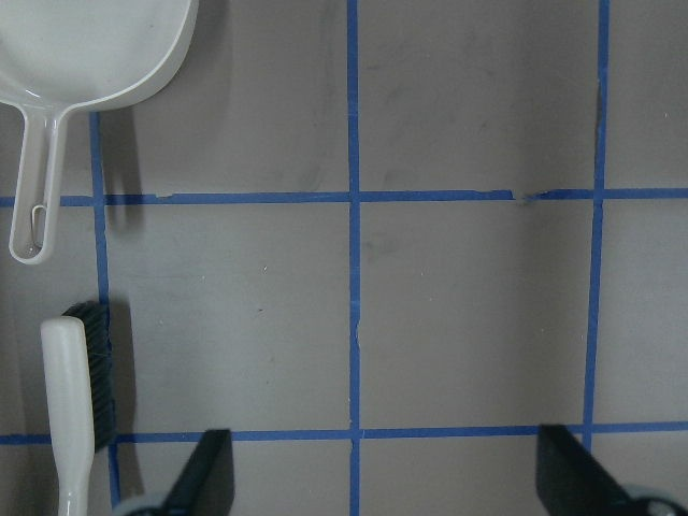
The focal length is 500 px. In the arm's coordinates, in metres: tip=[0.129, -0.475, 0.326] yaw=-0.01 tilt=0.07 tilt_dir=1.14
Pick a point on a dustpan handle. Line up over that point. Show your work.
Dustpan handle: at (37, 199)
Going straight down, the gripper lands at: (352, 304)
Offset right in the image ≈ -0.253 m
Offset up in the image ≈ 0.100 m
Image right, in the arm's axes = (cos(yaw), sin(yaw)) = (cos(-0.01), sin(-0.01)) = (1.000, -0.010)
Image up, in the arm's axes = (-sin(yaw), cos(yaw)) = (0.010, 1.000)
Move = offset right · image right + offset up · image up = -0.253 · (1.000, -0.010) + 0.100 · (0.010, 1.000) = (-0.252, 0.103) m
New position = tip + move = (0.129, -0.475) + (-0.252, 0.103) = (-0.123, -0.372) m
Distance to move = √((-0.252)² + 0.103²) = 0.272 m
Lined up already (within 0.02 m)? 0.272 ≥ 0.02, so no
